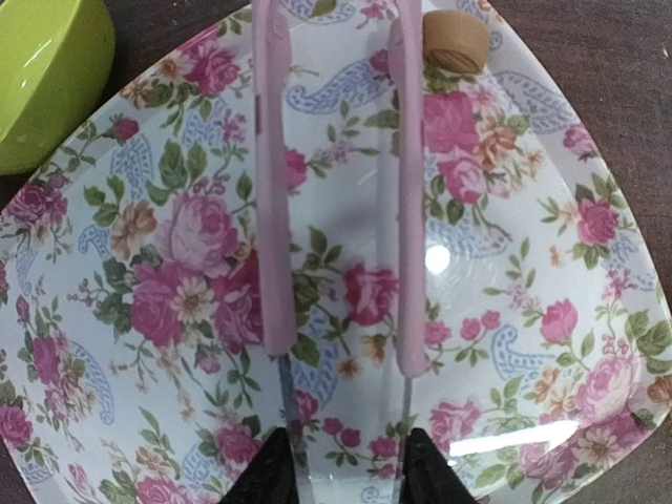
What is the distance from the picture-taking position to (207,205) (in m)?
0.118

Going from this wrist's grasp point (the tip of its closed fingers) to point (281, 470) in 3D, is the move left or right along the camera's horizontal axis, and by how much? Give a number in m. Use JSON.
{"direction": "left", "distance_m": 0.017}

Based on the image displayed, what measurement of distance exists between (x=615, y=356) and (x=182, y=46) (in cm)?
20.1

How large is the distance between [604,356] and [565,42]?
0.438 ft

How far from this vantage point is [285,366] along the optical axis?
112mm

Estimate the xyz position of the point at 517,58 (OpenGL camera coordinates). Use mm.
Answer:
(61, 72, -100)

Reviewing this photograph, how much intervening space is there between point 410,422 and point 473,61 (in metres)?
0.121

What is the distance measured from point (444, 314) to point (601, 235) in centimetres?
6.4

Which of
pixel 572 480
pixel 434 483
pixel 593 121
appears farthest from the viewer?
pixel 593 121

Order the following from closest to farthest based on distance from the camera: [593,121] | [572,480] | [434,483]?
[434,483], [572,480], [593,121]

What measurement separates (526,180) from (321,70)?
3.25 inches

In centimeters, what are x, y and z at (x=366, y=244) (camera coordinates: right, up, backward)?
(0.7, 0.6, -11.2)

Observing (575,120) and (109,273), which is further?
(109,273)

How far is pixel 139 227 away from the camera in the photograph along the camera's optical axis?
12.0cm

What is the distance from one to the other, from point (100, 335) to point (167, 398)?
40mm

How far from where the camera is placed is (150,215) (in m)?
0.120

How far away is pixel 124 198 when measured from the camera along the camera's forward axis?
122 millimetres

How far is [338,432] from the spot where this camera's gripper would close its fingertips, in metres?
0.017

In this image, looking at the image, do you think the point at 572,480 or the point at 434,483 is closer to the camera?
the point at 434,483

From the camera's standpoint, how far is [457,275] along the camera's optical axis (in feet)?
0.356

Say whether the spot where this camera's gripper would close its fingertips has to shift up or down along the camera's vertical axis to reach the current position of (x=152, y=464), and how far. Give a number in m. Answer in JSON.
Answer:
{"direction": "down", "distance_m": 0.031}

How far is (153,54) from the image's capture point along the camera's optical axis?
13.3 centimetres

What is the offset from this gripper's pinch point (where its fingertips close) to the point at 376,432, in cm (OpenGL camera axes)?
(0.9, -0.3, -1.5)

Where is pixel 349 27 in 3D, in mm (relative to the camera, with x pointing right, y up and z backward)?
(2, 91, -117)

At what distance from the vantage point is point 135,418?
11.7 centimetres

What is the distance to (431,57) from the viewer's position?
0.106 m
